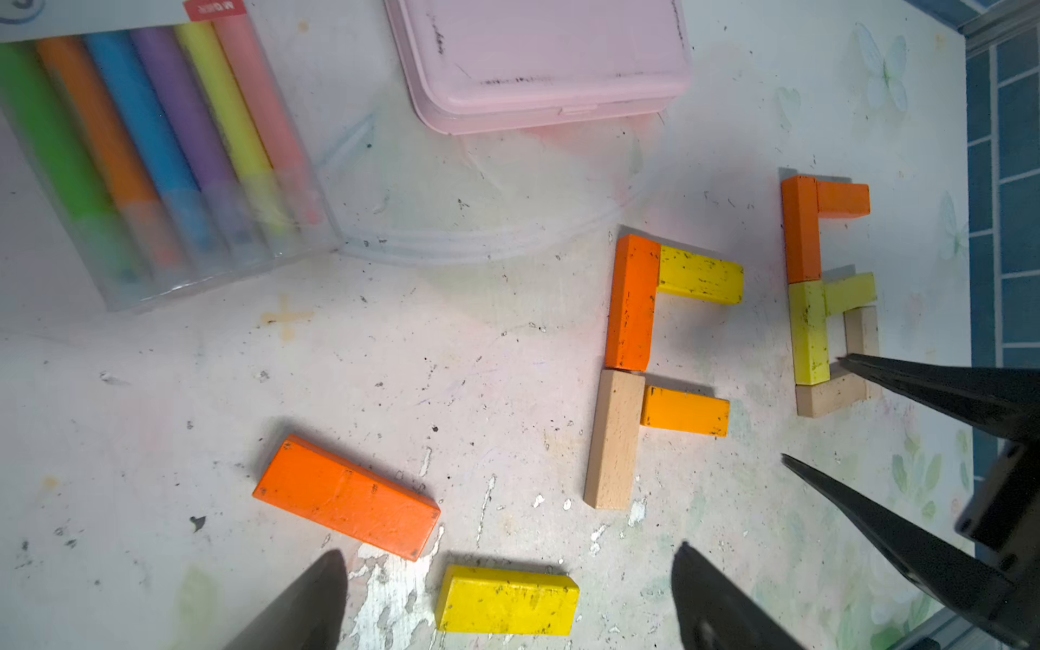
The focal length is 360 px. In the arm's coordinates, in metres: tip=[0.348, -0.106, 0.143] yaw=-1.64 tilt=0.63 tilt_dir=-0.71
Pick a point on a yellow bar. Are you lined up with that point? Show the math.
Yellow bar: at (700, 276)
Going straight down, the gripper lands at: (420, 444)
Gap right in the image ≈ 0.206 m
Gap up in the image ≈ 0.104 m
Image right, in the arm's axes = (cos(yaw), sin(yaw)) = (cos(-1.64), sin(-1.64)) = (-0.069, -0.998)
Image up, in the arm's axes = (-sin(yaw), cos(yaw)) = (0.998, -0.069)
Move = gap right · image right + gap up · image up = 0.206 · (-0.069, -0.998) + 0.104 · (0.998, -0.069) = (0.090, -0.213) m
New position = tip + move = (0.348, -0.106) + (0.090, -0.213) = (0.438, -0.319) m
Distance to move = √(0.090² + (-0.213)²) = 0.231 m
Lined up (within 0.02 m)? 0.231 ≥ 0.02, so no
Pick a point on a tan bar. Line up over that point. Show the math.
Tan bar: at (614, 439)
Going straight down, the gripper lands at: (420, 444)
Gap right in the image ≈ 0.127 m
Gap up in the image ≈ -0.005 m
Image right, in the arm's axes = (cos(yaw), sin(yaw)) = (cos(-1.64), sin(-1.64)) = (-0.069, -0.998)
Image up, in the arm's axes = (-sin(yaw), cos(yaw)) = (0.998, -0.069)
Move = gap right · image right + gap up · image up = 0.127 · (-0.069, -0.998) + (-0.005) · (0.998, -0.069) = (-0.014, -0.126) m
New position = tip + move = (0.348, -0.106) + (-0.014, -0.126) = (0.334, -0.232) m
Distance to move = √((-0.014)² + (-0.126)²) = 0.127 m
Lined up before moving (within 0.02 m)? 0.127 ≥ 0.02, so no
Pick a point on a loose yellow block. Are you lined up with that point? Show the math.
Loose yellow block: at (505, 599)
Going straight down, the gripper lands at: (420, 444)
Gap right in the image ≈ 0.048 m
Gap up in the image ≈ -0.089 m
Image right, in the arm's axes = (cos(yaw), sin(yaw)) = (cos(-1.64), sin(-1.64)) = (-0.069, -0.998)
Image up, in the arm's axes = (-sin(yaw), cos(yaw)) = (0.998, -0.069)
Move = gap right · image right + gap up · image up = 0.048 · (-0.069, -0.998) + (-0.089) · (0.998, -0.069) = (-0.092, -0.042) m
New position = tip + move = (0.348, -0.106) + (-0.092, -0.042) = (0.256, -0.148) m
Distance to move = √((-0.092)² + (-0.042)²) = 0.101 m
Lined up (within 0.02 m)? 0.101 ≥ 0.02, so no
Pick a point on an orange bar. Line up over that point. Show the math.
Orange bar: at (634, 304)
Going straight down, the gripper lands at: (420, 444)
Gap right in the image ≈ 0.143 m
Gap up in the image ≈ 0.081 m
Image right, in the arm's axes = (cos(yaw), sin(yaw)) = (cos(-1.64), sin(-1.64)) = (-0.069, -0.998)
Image up, in the arm's axes = (-sin(yaw), cos(yaw)) = (0.998, -0.069)
Move = gap right · image right + gap up · image up = 0.143 · (-0.069, -0.998) + 0.081 · (0.998, -0.069) = (0.071, -0.148) m
New position = tip + move = (0.348, -0.106) + (0.071, -0.148) = (0.419, -0.254) m
Distance to move = √(0.071² + (-0.148)²) = 0.164 m
Lined up before moving (within 0.02 m)? 0.164 ≥ 0.02, so no
